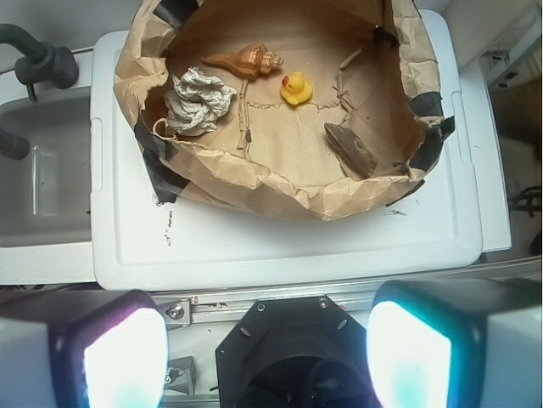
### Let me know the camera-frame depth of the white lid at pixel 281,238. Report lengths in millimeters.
299 mm.

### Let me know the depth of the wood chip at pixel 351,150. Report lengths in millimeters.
273 mm.

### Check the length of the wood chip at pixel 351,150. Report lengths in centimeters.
6.7 cm.

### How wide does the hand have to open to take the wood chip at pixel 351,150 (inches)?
1.0 in.

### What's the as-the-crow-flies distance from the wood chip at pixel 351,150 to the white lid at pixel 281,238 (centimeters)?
11.4 cm.

